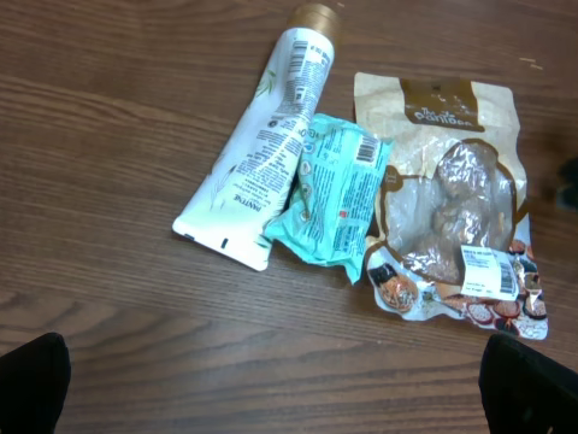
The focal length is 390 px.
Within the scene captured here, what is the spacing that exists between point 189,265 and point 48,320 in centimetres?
10.1

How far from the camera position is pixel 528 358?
7.9 cm

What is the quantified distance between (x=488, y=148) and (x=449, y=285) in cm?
13.0

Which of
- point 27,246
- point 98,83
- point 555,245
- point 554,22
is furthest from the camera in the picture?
point 554,22

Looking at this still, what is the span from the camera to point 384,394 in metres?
0.295

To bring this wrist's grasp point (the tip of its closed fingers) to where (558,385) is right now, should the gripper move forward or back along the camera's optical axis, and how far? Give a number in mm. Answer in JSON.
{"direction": "back", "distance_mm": 26}

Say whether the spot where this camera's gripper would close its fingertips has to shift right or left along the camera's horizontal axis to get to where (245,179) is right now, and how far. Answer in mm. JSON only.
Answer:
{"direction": "left", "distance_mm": 25}

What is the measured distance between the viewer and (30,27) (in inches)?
12.05

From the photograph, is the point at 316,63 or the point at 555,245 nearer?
the point at 316,63

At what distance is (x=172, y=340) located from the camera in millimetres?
271

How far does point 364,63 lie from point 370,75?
0.014 m

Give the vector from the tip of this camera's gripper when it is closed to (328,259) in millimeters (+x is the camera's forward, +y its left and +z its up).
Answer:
(189, -34, 3)

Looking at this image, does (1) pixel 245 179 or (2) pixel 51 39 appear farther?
(2) pixel 51 39

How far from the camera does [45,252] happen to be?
26.6 cm

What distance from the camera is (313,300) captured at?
301 mm

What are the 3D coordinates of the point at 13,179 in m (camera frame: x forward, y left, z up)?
(0.273, 0.201, 0.028)

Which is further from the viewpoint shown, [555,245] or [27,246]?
[555,245]

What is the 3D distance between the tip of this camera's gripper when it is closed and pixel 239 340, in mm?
196

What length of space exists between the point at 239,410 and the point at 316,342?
7.2 centimetres

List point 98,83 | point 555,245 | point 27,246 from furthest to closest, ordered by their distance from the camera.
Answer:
point 555,245, point 98,83, point 27,246

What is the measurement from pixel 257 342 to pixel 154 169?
0.153 meters

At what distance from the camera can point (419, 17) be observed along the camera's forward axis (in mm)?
402

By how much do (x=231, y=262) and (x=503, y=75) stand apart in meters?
0.335

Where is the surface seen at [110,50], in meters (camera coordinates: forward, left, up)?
(0.317, 0.149, 0.139)

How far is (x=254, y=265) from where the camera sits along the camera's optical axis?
0.289 meters

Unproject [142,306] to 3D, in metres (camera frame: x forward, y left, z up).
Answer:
(0.272, 0.104, -0.064)

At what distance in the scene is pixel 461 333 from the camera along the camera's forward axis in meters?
0.322
